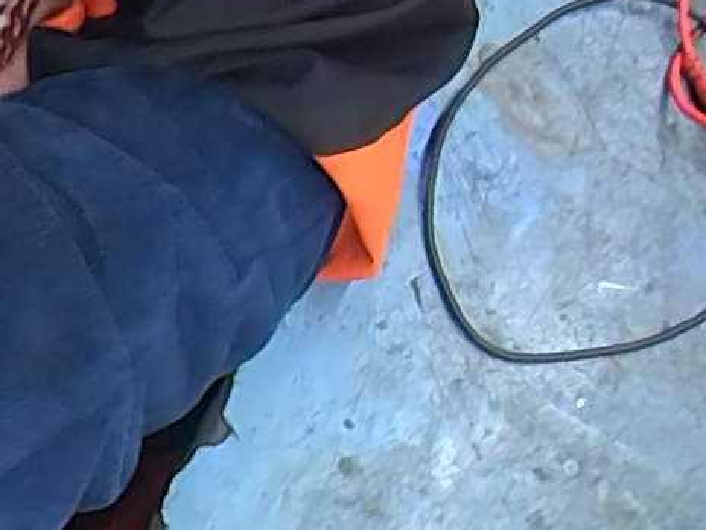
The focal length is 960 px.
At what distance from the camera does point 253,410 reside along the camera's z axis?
1.007 feet

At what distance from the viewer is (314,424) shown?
31.2 centimetres

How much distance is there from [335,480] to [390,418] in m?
0.027

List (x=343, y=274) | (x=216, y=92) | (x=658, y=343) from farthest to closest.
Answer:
1. (x=658, y=343)
2. (x=343, y=274)
3. (x=216, y=92)

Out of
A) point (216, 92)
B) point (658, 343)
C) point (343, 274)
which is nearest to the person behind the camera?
point (216, 92)

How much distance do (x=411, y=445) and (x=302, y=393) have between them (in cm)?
3.9

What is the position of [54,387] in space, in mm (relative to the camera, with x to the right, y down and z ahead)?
(-50, 20, 159)

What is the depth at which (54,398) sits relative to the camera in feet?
0.522

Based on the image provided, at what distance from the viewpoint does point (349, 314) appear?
1.058ft

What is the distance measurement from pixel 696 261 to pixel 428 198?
0.098m

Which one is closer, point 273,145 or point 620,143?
point 273,145

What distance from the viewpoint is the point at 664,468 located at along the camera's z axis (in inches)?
12.80

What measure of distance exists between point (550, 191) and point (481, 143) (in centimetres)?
3.0

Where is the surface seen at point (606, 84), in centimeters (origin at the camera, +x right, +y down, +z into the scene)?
(9.4, -6.7, 36.0)

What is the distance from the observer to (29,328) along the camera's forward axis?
0.158m

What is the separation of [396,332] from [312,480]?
0.056 m

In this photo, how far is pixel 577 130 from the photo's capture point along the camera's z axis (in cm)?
35.3

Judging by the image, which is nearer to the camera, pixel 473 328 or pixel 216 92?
pixel 216 92

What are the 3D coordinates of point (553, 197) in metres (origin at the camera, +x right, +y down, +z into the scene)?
(0.072, -0.024, 0.347)

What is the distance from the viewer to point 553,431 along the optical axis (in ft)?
1.055

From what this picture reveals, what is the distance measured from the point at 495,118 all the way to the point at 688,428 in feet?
0.415

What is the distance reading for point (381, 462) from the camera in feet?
1.018
